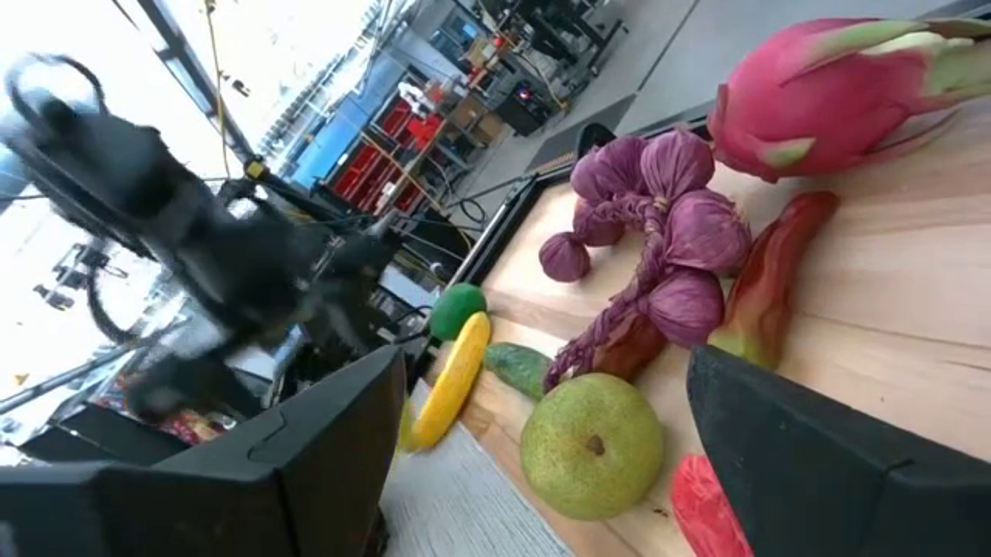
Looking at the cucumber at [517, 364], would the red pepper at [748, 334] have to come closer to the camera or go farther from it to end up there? farther
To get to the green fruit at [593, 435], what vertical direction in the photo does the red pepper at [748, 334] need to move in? down
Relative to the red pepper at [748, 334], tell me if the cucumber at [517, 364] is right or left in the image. left
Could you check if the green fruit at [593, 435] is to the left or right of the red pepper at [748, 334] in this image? left
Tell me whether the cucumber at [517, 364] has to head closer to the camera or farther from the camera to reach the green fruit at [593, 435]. closer
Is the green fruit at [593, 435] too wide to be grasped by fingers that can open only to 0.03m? Yes
